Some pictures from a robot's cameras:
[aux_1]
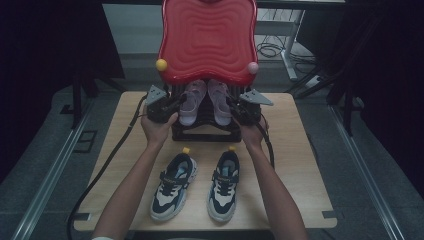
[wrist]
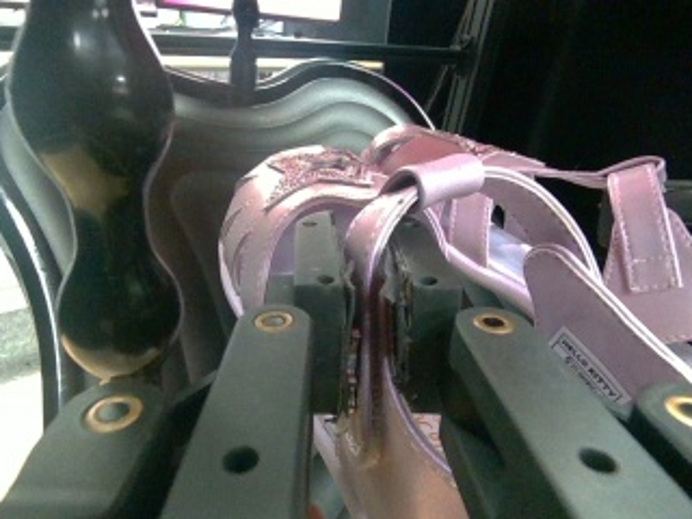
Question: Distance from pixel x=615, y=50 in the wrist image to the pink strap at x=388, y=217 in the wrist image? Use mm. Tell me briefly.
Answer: Roughly 1414mm in a straight line.

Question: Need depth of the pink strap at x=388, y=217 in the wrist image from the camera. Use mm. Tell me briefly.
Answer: 90mm.

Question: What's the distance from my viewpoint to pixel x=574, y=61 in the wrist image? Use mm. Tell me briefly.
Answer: About 1278mm from the camera.

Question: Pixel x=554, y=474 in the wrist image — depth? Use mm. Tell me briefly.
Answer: Maybe 49mm.

